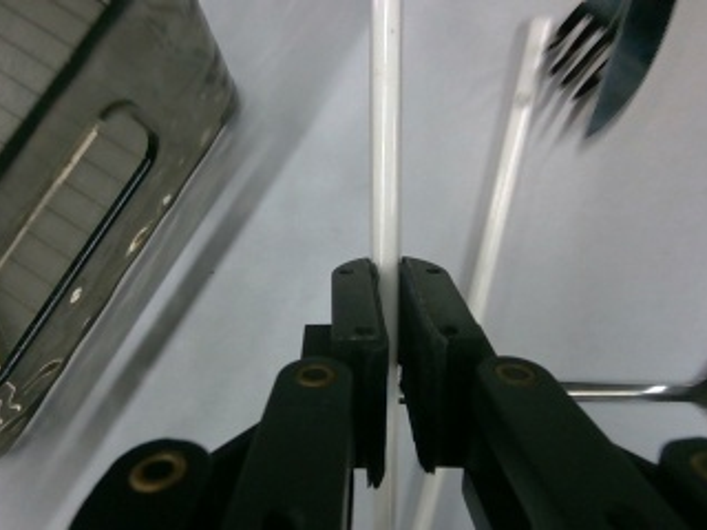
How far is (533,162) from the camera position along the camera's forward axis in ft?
0.545

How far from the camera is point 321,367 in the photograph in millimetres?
70

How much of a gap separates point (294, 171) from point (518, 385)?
118mm

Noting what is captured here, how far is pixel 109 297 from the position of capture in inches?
6.10

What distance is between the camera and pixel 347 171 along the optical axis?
16.5cm

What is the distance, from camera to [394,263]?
9.1 cm

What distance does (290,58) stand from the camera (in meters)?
0.169

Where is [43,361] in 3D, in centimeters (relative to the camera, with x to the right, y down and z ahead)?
(-9.0, 2.8, 13.7)

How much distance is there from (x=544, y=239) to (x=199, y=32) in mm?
123

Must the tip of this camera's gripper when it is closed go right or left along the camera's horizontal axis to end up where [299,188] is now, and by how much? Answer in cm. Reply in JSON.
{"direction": "left", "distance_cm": 2.7}

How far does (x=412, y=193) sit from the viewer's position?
6.50 inches

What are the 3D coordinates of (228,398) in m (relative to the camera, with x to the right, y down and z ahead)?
(-0.041, 0.044, 0.158)

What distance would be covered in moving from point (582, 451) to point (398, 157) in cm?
5.6

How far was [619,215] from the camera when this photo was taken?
165 millimetres

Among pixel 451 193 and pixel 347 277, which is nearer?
pixel 347 277

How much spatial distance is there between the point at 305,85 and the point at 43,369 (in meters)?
0.124

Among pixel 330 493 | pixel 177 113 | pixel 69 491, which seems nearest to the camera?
pixel 330 493

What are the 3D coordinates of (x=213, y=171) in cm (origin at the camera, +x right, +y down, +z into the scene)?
(-4.8, -3.2, 16.5)

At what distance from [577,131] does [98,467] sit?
0.198m

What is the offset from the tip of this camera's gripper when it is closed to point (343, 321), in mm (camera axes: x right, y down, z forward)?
(-10, 1, -36)

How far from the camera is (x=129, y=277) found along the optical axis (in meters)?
0.161

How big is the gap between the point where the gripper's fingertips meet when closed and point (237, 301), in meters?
0.067

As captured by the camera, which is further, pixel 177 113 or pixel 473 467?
pixel 177 113

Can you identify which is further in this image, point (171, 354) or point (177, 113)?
point (171, 354)

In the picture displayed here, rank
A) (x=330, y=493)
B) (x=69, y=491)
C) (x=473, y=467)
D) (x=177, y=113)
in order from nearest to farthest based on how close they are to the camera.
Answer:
(x=330, y=493) < (x=473, y=467) < (x=177, y=113) < (x=69, y=491)

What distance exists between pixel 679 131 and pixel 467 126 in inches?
2.92

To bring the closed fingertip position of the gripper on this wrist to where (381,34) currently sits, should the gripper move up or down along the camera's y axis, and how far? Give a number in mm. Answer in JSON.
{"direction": "up", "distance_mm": 49}
